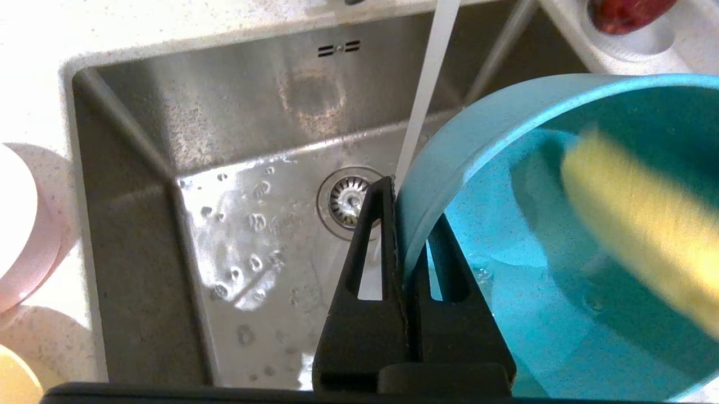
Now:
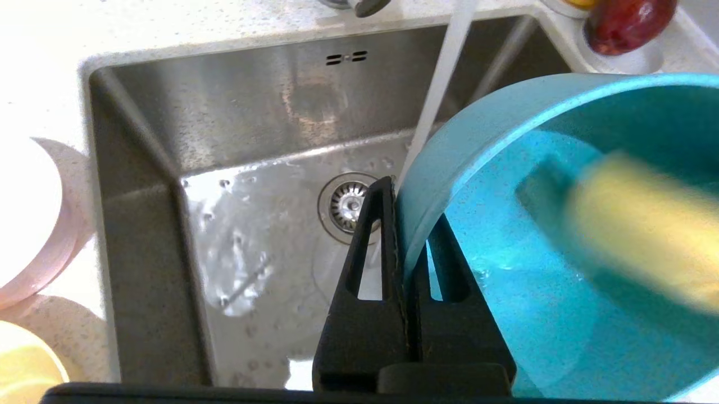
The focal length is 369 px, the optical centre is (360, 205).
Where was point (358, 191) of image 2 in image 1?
[358, 185]
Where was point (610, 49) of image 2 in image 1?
[617, 27]
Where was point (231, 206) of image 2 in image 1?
[228, 205]
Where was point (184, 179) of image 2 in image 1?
[180, 180]
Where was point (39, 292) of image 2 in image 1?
[22, 302]
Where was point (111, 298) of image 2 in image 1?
[98, 306]
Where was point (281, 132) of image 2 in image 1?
[277, 127]
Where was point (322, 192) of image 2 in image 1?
[321, 187]
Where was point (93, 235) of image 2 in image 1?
[77, 242]
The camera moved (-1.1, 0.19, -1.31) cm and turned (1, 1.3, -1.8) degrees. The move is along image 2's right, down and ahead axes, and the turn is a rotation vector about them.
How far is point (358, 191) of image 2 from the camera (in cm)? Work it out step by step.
Same point in image 1: (358, 185)
Lens distortion: small
With the camera's turn undone = (358, 185) rotated by (-1, -1.3, 1.8) degrees = (350, 191)
Disparity in x = 350 - 358 = -8 px, too small to triangulate
Estimated depth ~ 53.9 cm
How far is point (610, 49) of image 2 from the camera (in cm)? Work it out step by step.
Same point in image 1: (617, 27)
Lens distortion: small
With the camera's turn undone = (617, 27) rotated by (-1, -1.3, 1.8) degrees = (608, 45)
Disparity in y = 45 - 49 = -4 px, too small to triangulate
Estimated depth ~ 43.2 cm
